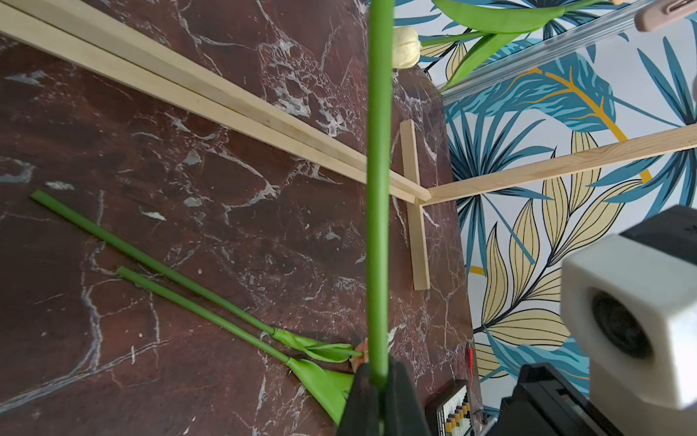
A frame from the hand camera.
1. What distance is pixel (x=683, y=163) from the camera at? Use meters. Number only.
0.54
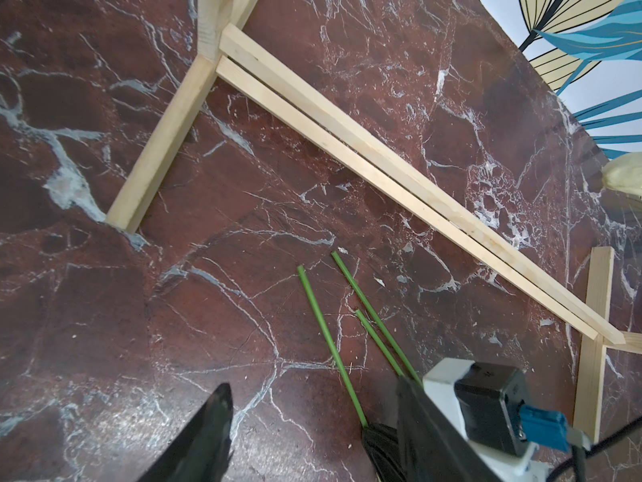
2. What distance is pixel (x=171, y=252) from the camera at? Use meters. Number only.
0.19
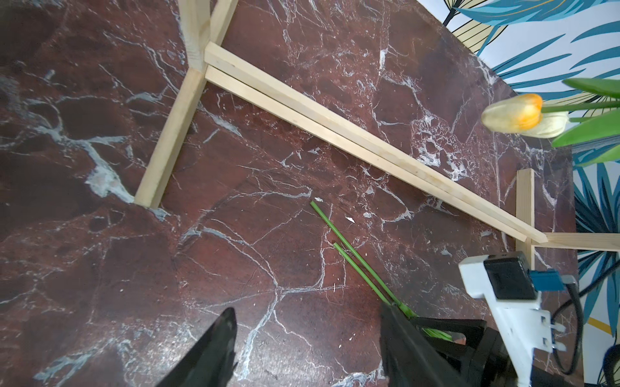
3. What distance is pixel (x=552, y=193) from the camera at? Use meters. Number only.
0.51
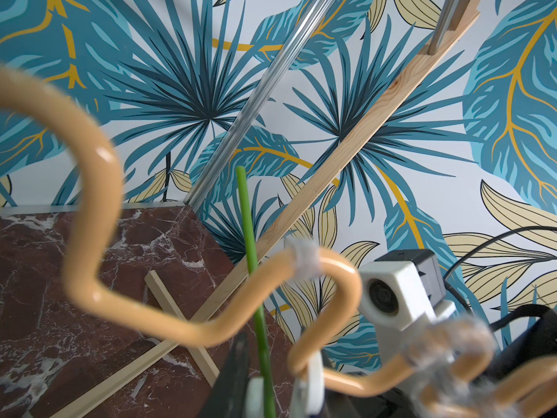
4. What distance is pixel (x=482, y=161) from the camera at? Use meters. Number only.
0.49
